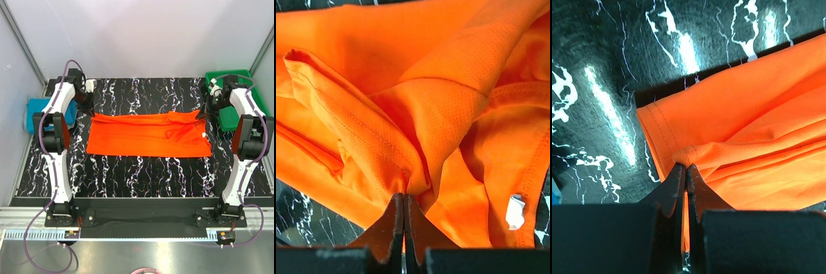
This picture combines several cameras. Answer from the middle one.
Question: Let's figure out how wide the white label seen at 516,212 is. Tell me briefly.
Answer: To fit around the white label seen at 516,212, the fingers should spread 1.2 centimeters.

